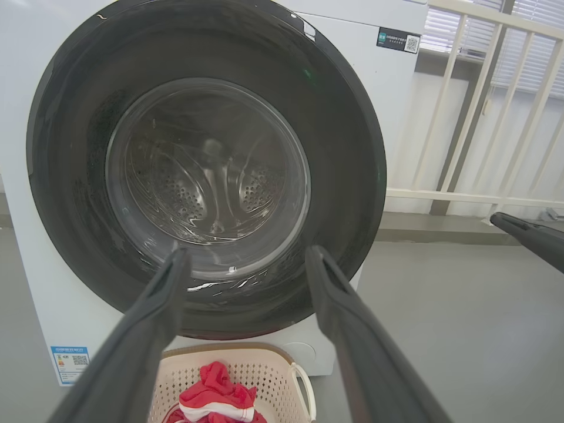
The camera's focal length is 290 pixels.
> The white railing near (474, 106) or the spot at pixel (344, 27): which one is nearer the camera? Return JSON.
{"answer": "spot at pixel (344, 27)"}
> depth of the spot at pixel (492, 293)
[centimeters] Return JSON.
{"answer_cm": 115.9}
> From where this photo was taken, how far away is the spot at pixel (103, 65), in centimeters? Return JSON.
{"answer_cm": 32.9}
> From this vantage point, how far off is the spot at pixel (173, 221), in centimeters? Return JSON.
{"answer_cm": 49.1}
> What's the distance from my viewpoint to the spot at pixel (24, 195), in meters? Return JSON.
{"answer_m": 0.389}
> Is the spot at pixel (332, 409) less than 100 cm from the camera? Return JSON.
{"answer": true}
